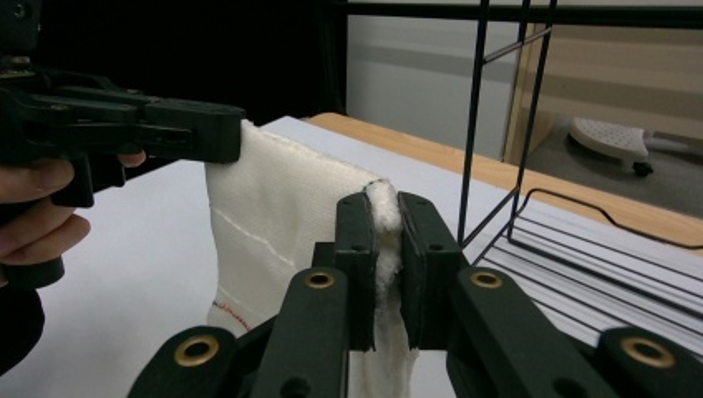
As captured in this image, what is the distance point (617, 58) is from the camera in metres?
1.133

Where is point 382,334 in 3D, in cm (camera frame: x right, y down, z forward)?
(0.8, 3.6, 9.6)

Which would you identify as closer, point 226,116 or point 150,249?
point 226,116

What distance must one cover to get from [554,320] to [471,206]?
154mm

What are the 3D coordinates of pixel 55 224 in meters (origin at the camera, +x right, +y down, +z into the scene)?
(-0.149, 0.013, 0.180)

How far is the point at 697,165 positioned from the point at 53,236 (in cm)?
212.0

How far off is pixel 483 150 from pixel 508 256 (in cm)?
130.1

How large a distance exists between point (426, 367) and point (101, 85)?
0.263m

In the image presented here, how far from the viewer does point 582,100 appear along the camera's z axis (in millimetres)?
1253

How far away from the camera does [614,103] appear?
1.194 m

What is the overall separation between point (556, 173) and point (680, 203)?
0.428m

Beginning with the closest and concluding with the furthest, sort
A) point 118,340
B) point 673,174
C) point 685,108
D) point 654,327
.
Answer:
1. point 654,327
2. point 118,340
3. point 685,108
4. point 673,174

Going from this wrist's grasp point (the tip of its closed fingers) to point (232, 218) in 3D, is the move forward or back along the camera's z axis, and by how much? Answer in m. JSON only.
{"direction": "forward", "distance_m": 0.069}

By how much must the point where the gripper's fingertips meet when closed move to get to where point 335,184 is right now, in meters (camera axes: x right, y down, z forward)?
(-0.015, -0.012, 0.028)

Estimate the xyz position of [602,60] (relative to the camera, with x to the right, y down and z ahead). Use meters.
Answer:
(0.818, -0.449, 1.161)

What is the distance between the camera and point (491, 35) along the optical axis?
1.300 metres

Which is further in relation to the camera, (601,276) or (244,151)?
(601,276)

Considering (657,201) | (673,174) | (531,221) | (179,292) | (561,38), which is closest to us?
(179,292)

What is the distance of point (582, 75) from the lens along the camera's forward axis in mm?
1218

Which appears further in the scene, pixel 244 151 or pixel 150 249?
pixel 150 249

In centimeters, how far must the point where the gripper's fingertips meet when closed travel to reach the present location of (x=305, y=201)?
5.0

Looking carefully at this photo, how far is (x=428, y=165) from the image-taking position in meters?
0.486

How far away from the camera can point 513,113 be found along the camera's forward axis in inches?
54.94

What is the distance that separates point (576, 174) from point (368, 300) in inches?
69.63

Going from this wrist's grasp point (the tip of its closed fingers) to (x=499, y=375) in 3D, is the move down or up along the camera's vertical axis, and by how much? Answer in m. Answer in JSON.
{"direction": "down", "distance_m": 0.019}

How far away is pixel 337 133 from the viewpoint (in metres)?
0.592

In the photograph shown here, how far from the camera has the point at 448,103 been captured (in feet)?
5.107
